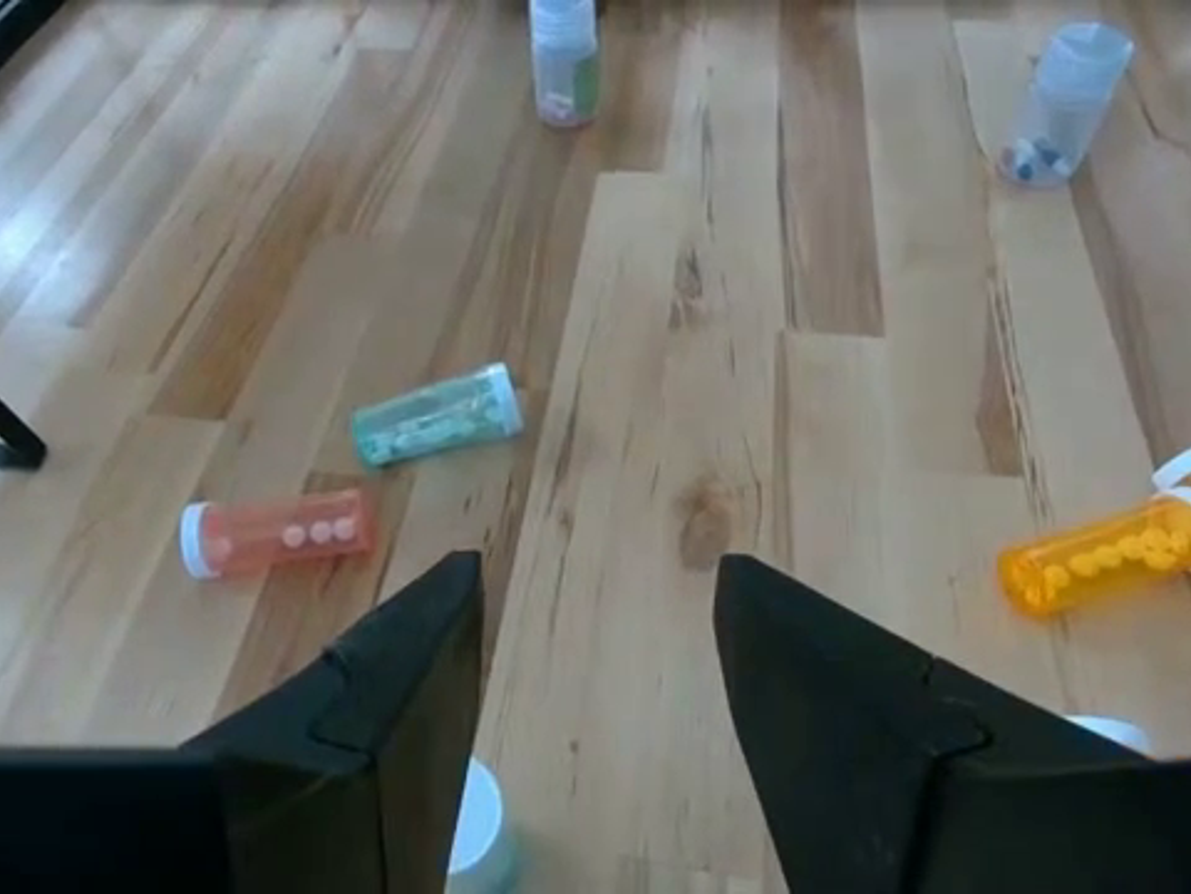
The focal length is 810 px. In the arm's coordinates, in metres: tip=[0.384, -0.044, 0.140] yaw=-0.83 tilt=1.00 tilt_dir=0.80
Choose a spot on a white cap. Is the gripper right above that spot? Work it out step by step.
White cap: pixel (482, 833)
Spot straight below the gripper: (626, 839)
Gap right in the picture ~ -0.031 m
Gap up in the picture ~ -0.011 m
Picture right, in the arm's axes = (cos(yaw), sin(yaw)) = (cos(-0.83), sin(-0.83)) = (0.675, -0.738)
Picture up, in the arm's axes = (-sin(yaw), cos(yaw)) = (0.738, 0.675)
Move = gap right * picture right + gap up * picture up = -0.031 * (0.675, -0.738) + (-0.011) * (0.738, 0.675) = (-0.029, 0.015) m
Target = tip + move = (0.384, -0.044) + (-0.029, 0.015) = (0.355, -0.029) m
Length of the move = sqrt((-0.029)**2 + 0.015**2) = 0.033 m
Lined up (within 0.02 m)? 0.033 >= 0.02, so no
